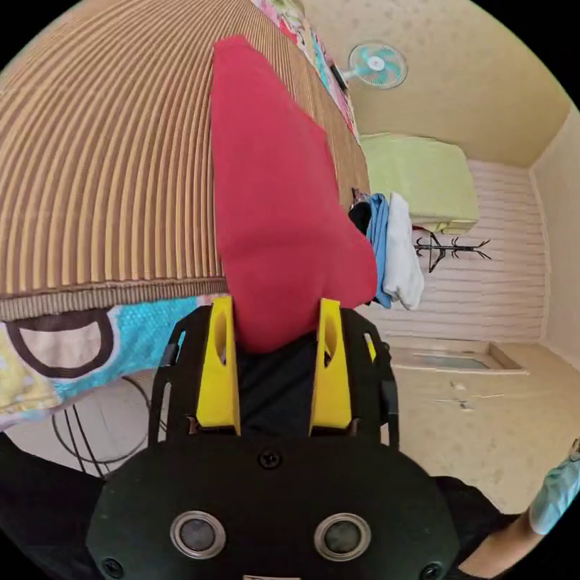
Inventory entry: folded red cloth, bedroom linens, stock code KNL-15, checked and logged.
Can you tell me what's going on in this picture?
A black gripper with yellow fingers is at a red folded cloth on a brown striped surface, in a room with a fan, a coat rack and more folded cloth.
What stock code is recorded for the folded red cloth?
KNL-15
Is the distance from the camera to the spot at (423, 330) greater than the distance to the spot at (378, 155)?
yes
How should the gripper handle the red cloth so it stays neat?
Hold it gently but firmly by the folded end and lift slowly so it doesn't unfold.
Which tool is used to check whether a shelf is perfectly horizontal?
A spirit level
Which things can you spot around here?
A red cloth, a brown striped mat, a fan, a coat rack, blue and white folded cloth, and a gripper with yellow fingers.
